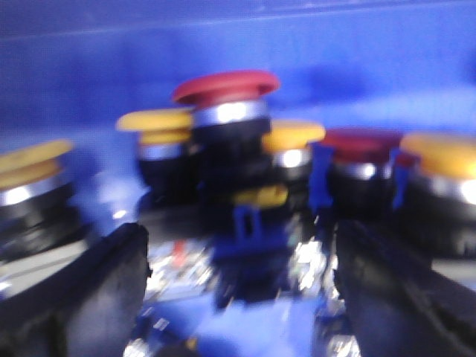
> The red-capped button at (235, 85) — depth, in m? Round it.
0.12 meters
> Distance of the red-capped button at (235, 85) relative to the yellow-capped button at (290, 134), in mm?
40 millimeters
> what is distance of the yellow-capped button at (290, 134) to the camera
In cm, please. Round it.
15 centimeters
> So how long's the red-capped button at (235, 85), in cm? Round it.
4 centimeters
